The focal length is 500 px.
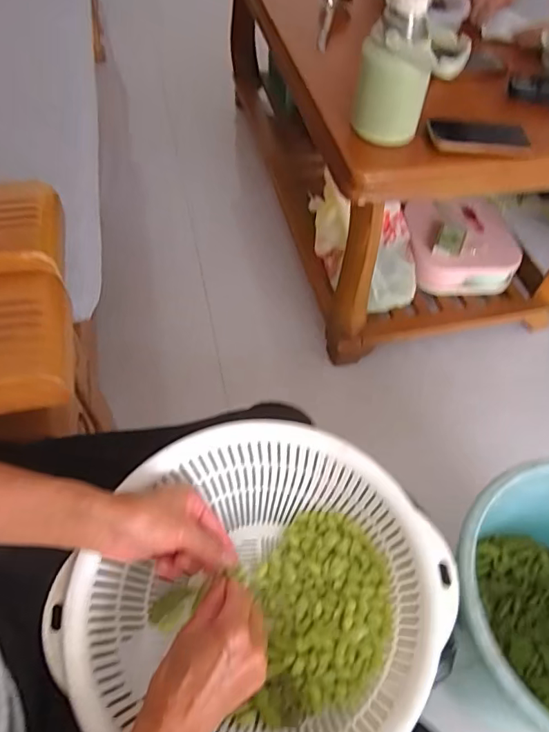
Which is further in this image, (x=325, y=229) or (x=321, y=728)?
(x=325, y=229)

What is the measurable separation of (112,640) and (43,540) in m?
0.101

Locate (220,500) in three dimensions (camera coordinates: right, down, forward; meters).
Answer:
(-0.047, 0.129, 0.466)

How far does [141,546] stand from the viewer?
0.366 m

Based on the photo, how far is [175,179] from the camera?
75.67 inches

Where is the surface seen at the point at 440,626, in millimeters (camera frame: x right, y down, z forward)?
(123, 192, 343)

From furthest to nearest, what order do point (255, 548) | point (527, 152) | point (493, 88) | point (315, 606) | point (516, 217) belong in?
point (516, 217), point (493, 88), point (527, 152), point (255, 548), point (315, 606)

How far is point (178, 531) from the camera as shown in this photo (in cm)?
37.0

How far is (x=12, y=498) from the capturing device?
1.119 feet

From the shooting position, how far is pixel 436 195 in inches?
30.18

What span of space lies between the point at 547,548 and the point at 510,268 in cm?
59.9

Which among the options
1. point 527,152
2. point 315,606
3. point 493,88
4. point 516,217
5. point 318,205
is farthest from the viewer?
point 516,217

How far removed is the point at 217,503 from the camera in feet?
1.526

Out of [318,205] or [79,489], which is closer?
[79,489]

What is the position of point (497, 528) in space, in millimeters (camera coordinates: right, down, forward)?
(349, 255, 730)

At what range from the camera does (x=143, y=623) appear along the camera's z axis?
417 mm

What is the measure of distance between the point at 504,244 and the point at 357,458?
90.6 centimetres

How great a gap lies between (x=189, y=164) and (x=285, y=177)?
0.553m

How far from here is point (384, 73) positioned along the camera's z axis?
0.714m

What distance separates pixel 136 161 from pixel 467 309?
58.09 inches

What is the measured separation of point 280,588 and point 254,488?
3.65 inches

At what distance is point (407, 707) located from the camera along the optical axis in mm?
319

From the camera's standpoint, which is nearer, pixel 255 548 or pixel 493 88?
pixel 255 548
